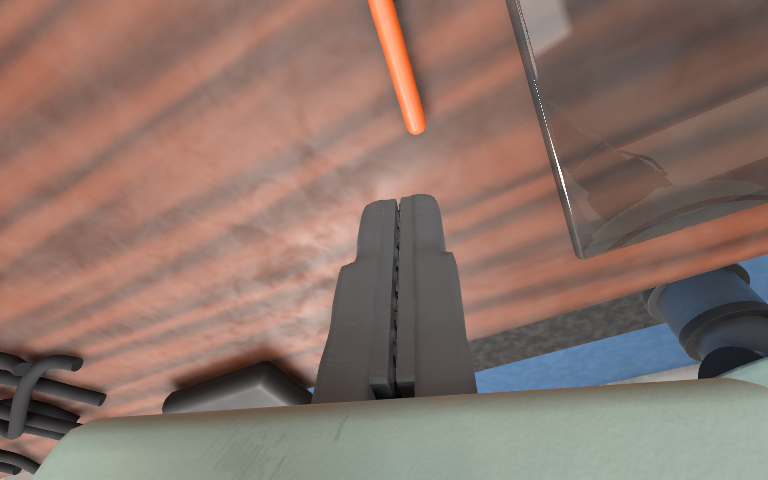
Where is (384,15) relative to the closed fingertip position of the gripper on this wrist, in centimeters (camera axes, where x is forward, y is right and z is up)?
(6.3, -0.7, 9.9)

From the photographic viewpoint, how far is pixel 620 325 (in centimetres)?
150.3

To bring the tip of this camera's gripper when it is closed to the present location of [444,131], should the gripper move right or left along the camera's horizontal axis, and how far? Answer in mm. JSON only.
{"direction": "right", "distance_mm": 34}

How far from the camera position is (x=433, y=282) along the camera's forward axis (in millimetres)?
76

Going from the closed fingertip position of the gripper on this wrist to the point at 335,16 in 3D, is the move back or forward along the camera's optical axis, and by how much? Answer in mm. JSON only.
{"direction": "forward", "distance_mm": 76}

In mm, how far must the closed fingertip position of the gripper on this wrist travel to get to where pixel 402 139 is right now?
129

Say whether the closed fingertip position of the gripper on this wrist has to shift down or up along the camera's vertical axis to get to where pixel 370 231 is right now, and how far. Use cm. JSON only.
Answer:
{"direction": "down", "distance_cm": 2.0}

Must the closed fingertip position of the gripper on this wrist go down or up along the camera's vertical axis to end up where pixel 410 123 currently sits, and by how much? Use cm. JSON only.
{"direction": "up", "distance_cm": 5.3}

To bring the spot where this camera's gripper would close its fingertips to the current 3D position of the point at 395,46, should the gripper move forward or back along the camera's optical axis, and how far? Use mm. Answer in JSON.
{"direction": "forward", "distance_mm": 72}

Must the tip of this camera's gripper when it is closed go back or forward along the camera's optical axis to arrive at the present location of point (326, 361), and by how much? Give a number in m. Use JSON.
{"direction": "back", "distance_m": 0.066}

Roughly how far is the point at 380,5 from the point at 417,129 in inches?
2.81

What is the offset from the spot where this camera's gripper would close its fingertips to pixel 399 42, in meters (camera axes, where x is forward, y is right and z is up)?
(0.072, 0.002, 0.090)

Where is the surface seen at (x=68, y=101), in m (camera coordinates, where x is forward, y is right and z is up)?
(0.246, -0.214, 0.094)

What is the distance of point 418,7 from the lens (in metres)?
0.20

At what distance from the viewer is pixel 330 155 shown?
0.26 meters

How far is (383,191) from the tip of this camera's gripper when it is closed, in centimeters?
14.7

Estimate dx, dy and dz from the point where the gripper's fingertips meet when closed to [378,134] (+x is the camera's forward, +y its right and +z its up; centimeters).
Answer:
(11.8, -1.1, 5.1)

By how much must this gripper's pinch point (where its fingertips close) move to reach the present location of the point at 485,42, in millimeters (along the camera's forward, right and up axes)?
(80, 53, 94)
